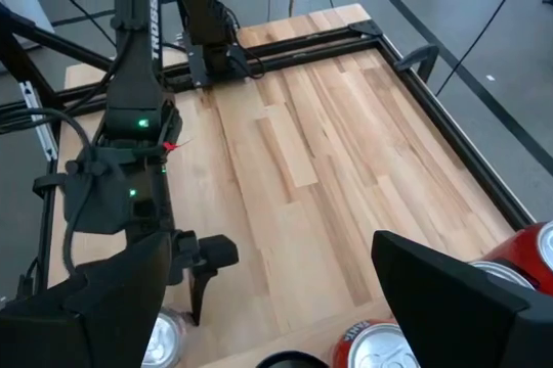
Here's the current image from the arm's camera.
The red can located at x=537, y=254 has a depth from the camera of 0.223 m.
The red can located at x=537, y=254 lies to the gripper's right.
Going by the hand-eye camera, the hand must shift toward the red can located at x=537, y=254 down.
